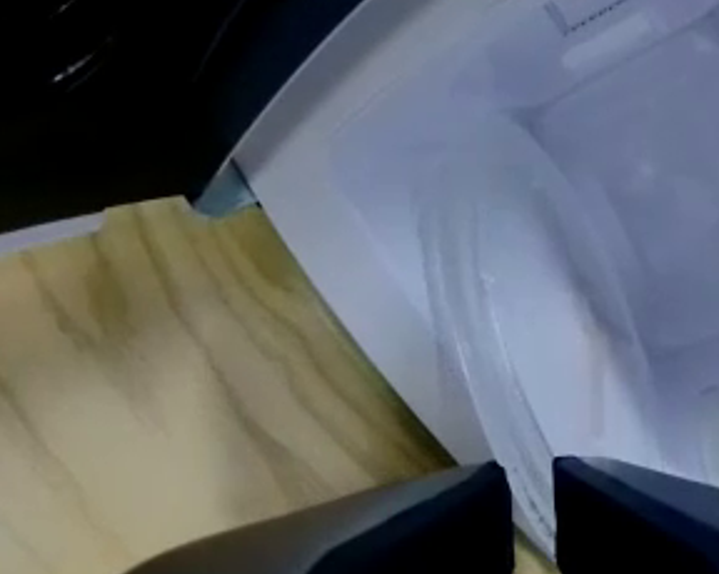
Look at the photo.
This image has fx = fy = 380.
What's the distance from my viewpoint to the spot at (385, 253)?
[A] 193 millimeters [B] 113 millimeters
B
What's the distance from my viewpoint to the spot at (710, 358)?
[A] 237 millimeters [B] 92 millimeters [C] 148 millimeters
A
What's the distance from my viewpoint to the spot at (315, 430)?
[A] 229 millimeters [B] 128 millimeters
B
What's the distance from my viewpoint to the spot at (695, 373)?
[A] 240 millimeters [B] 361 millimeters [C] 544 millimeters [D] 159 millimeters
A
What's the distance from my viewpoint to the spot at (665, 53)?
[A] 201 millimeters [B] 83 millimeters [C] 54 millimeters [D] 129 millimeters
A
